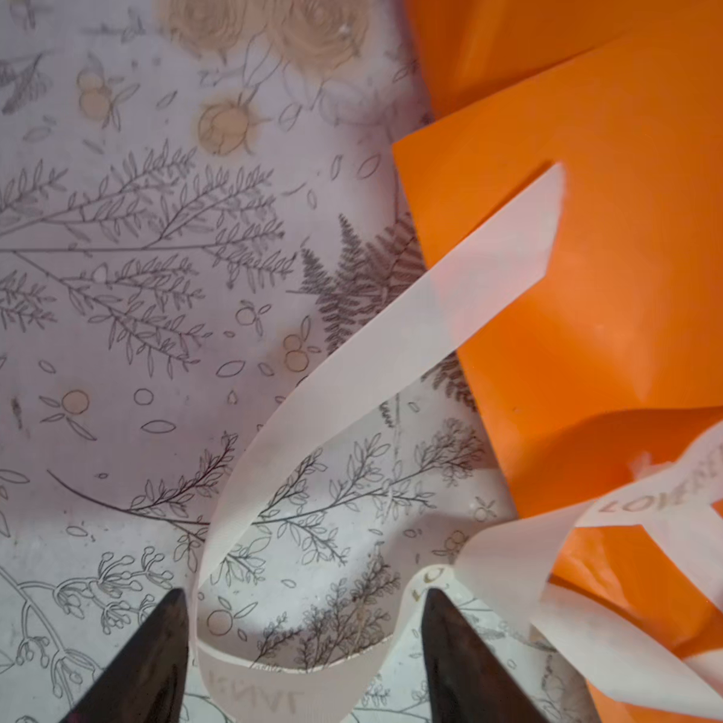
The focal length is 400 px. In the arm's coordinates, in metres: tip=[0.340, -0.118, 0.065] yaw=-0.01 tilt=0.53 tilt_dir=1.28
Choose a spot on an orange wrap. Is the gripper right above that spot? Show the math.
Orange wrap: at (719, 292)
Spot straight below the gripper: (279, 531)
Gap right in the picture ≈ 0.141 m
Gap up in the picture ≈ 0.078 m
Picture right, in the arm's axes = (cos(yaw), sin(yaw)) = (cos(-0.01), sin(-0.01)) = (1.000, -0.010)
Picture up, in the arm's axes = (-sin(yaw), cos(yaw)) = (0.010, 1.000)
Move = gap right × picture right + gap up × picture up = 0.141 × (1.000, -0.010) + 0.078 × (0.010, 1.000) = (0.142, 0.077) m
Goal = tip + move = (0.340, -0.118) + (0.142, 0.077) = (0.482, -0.041) m
Length of the move = √(0.142² + 0.077²) = 0.162 m
Lined up (within 0.02 m)? 0.162 ≥ 0.02, so no
